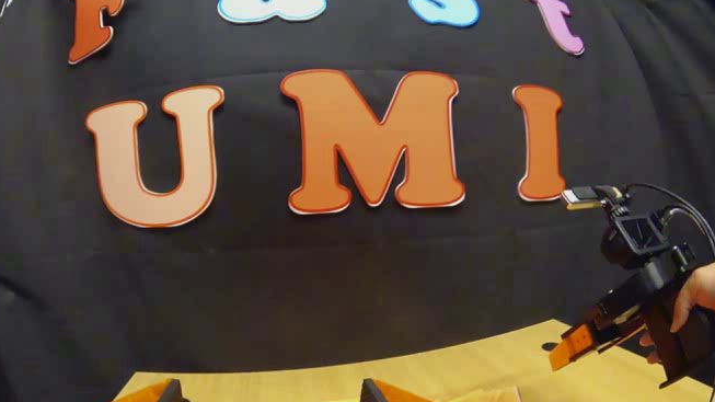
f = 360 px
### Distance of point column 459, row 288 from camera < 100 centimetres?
yes

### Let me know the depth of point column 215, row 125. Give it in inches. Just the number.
24.7

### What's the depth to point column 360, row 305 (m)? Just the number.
0.707

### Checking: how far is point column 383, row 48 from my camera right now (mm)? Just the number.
705

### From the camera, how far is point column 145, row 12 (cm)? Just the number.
59.0

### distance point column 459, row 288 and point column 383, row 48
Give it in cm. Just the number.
61.2

